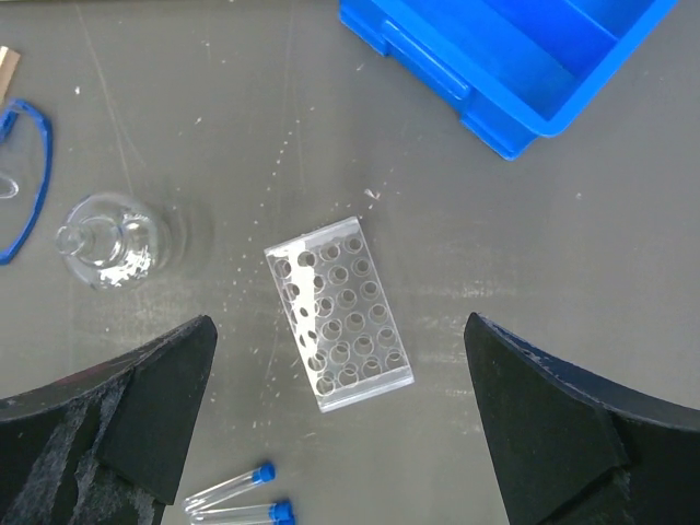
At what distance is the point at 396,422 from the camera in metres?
0.355

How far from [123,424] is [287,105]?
0.321 m

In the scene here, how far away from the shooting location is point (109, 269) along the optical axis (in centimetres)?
32.1

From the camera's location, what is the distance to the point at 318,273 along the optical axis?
14.00 inches

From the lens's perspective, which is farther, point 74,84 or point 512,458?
point 74,84

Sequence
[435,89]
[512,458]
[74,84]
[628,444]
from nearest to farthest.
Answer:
1. [628,444]
2. [512,458]
3. [435,89]
4. [74,84]

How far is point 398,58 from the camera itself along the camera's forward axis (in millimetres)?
347

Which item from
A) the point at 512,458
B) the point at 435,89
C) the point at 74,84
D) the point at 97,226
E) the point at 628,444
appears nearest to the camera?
the point at 628,444

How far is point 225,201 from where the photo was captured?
36.4 cm

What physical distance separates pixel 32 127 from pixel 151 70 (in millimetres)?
119

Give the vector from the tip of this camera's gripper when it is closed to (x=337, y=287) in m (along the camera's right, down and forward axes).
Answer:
(-0.007, -0.003, 0.206)

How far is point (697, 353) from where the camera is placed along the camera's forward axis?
0.339 metres

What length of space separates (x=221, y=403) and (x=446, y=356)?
0.195 metres

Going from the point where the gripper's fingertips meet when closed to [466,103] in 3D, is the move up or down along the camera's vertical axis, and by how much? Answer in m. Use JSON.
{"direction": "up", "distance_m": 0.141}

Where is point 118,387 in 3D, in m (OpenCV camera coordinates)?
(-0.047, 0.025, 0.086)

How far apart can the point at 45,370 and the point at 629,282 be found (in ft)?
1.650

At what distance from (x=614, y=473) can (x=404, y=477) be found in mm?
321

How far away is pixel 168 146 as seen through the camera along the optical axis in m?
0.367

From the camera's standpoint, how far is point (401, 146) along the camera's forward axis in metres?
0.354

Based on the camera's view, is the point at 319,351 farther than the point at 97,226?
Yes

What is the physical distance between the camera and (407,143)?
1.161 ft

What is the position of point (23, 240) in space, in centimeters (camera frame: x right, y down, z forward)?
(-28.9, -2.3, 37.5)

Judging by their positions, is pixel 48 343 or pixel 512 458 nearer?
pixel 512 458

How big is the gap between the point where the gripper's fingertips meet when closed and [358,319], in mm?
207

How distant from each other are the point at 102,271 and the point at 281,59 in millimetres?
224

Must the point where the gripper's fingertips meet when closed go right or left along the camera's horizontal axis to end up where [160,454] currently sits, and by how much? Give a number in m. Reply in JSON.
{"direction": "left", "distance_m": 0.043}

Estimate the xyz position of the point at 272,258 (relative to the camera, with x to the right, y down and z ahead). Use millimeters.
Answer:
(-65, -6, 361)
